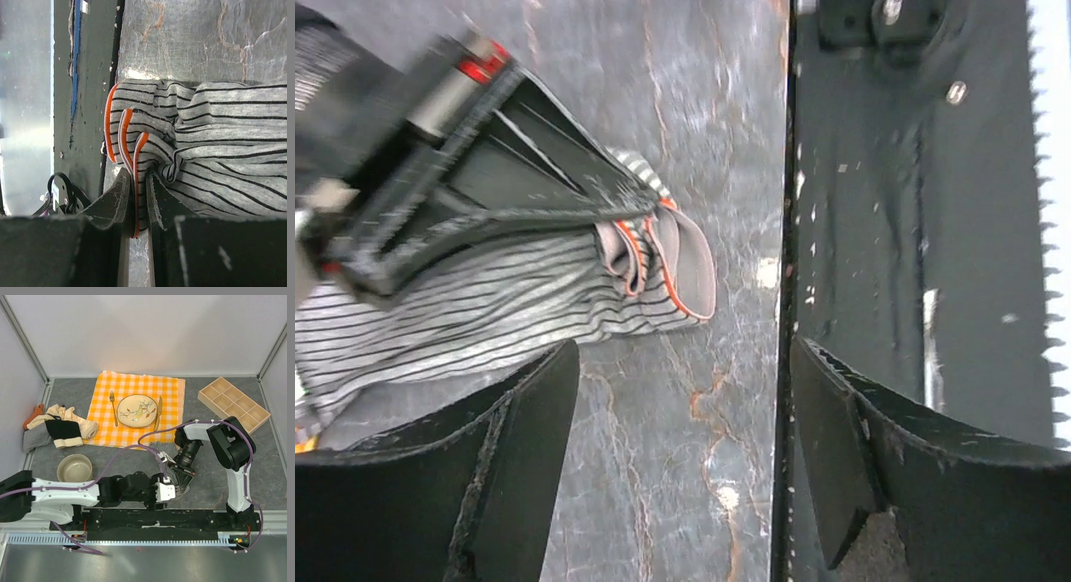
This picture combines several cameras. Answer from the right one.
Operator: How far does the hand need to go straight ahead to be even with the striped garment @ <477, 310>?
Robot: 0.072 m.
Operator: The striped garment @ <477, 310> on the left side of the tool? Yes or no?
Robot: Yes.
